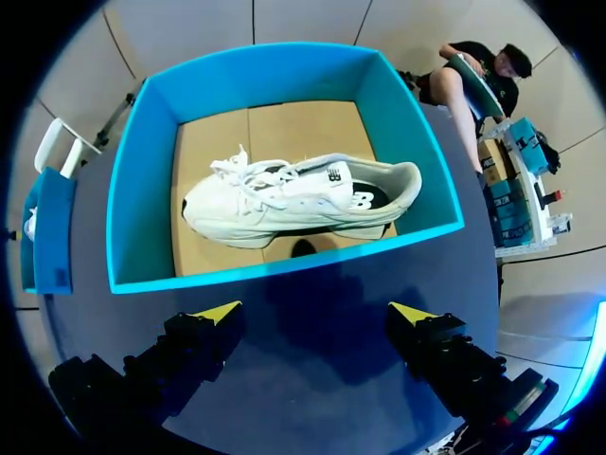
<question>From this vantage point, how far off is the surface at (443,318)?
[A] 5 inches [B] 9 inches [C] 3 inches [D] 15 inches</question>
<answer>C</answer>
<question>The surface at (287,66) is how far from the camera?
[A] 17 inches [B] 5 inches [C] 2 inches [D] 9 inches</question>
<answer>D</answer>
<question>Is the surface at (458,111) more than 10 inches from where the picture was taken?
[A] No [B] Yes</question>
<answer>B</answer>
